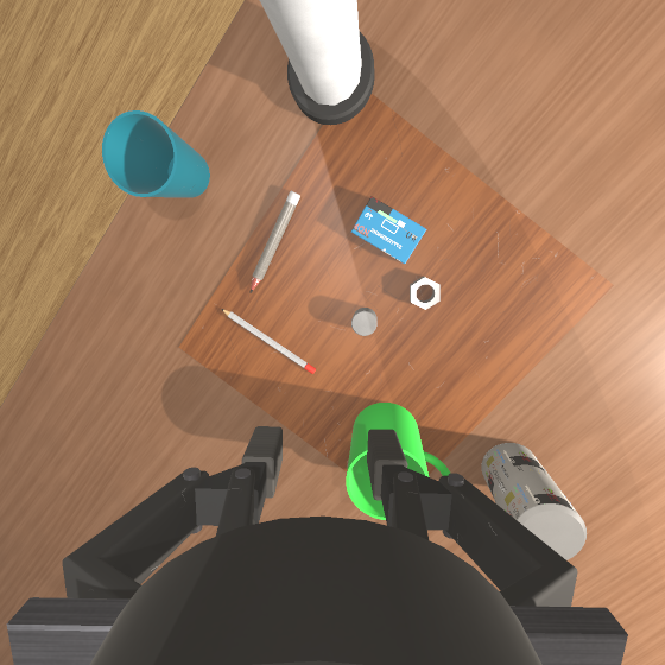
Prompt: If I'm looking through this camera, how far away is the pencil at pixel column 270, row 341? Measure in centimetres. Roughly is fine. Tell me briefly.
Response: Around 46 centimetres.

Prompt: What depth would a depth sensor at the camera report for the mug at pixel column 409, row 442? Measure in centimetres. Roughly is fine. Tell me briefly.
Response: Maybe 38 centimetres.

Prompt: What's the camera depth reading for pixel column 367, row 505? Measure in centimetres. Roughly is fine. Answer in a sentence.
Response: Pixel column 367, row 505 sits about 39 centimetres away.

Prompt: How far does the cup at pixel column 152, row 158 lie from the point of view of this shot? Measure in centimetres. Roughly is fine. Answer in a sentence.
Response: It's roughly 41 centimetres from the lens.

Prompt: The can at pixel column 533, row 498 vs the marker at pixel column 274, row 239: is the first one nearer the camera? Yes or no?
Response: Yes

